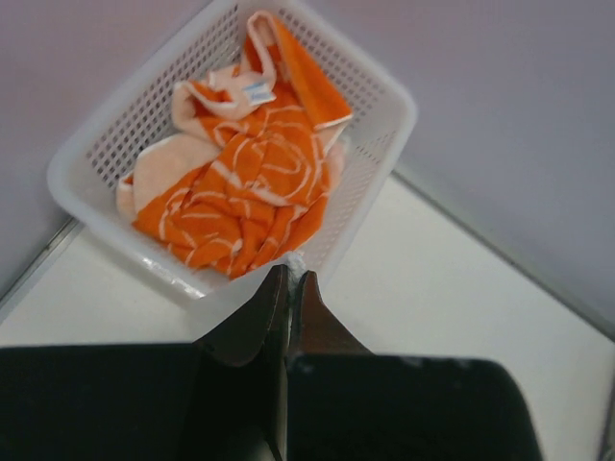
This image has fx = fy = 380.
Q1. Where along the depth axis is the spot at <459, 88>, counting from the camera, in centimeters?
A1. 44.9

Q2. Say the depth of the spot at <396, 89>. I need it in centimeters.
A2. 47.2

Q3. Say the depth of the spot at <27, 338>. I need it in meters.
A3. 0.370

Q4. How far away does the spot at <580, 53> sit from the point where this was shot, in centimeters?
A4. 35.5

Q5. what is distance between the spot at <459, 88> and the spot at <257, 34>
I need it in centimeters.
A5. 25.4

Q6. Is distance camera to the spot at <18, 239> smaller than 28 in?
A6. yes

